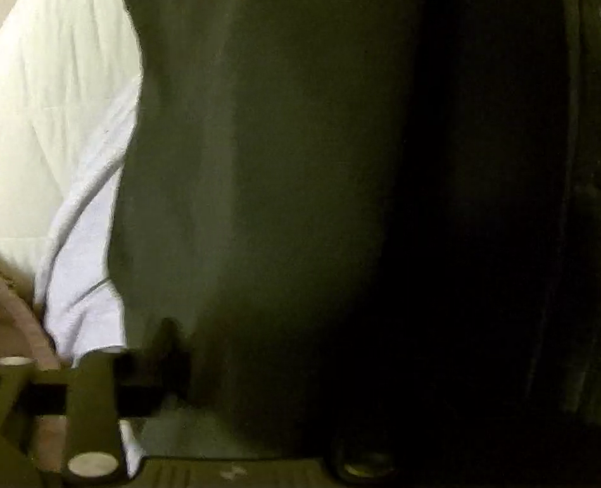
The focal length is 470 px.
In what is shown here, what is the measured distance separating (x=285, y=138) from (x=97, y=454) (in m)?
0.064

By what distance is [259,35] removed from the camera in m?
0.087

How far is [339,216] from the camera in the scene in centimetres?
8.4

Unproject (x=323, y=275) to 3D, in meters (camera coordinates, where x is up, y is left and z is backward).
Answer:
(-0.006, -0.004, -0.085)

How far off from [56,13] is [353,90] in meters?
0.376

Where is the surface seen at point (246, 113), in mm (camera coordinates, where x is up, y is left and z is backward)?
(26, 10, -89)

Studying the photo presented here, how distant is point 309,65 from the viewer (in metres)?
0.084

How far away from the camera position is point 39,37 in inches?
13.49

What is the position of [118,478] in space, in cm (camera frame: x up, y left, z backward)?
(-3.4, 2.5, -5.7)

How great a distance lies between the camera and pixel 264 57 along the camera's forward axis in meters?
0.087

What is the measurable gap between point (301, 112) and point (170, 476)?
6.6 centimetres

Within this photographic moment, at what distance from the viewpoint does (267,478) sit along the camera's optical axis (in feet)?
0.195

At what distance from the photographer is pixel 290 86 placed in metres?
0.086

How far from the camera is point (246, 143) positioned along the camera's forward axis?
90mm

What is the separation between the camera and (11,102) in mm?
364
